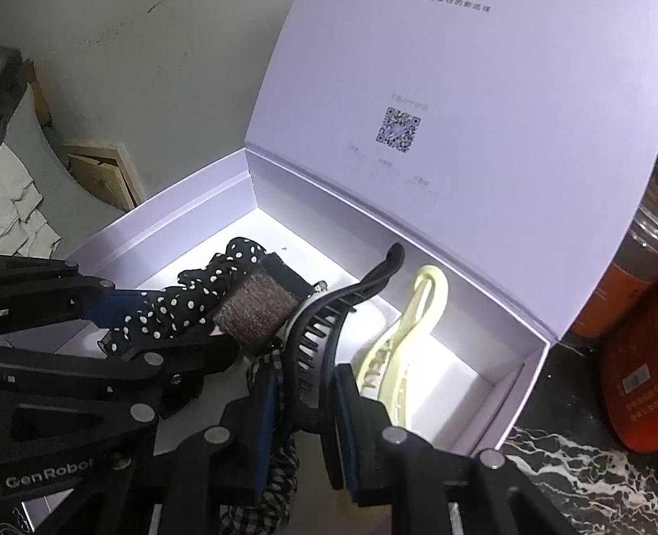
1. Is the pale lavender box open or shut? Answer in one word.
Open
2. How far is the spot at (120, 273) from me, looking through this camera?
around 185 mm
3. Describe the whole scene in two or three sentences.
A black robotic gripper reaches into a pale lavender box and is at a black claw clip. A pale yellow claw clip and some patterned fabric hair accessories are also there, and the raised lid has a QR code printed on it. The box is near a plain wall, with a dark marbled surface and reddish-orange containers on the right.
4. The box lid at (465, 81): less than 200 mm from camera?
yes
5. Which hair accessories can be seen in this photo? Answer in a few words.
Black claw clip, pale yellow claw clip, polka-dot scrunchie, checkered fabric accessory
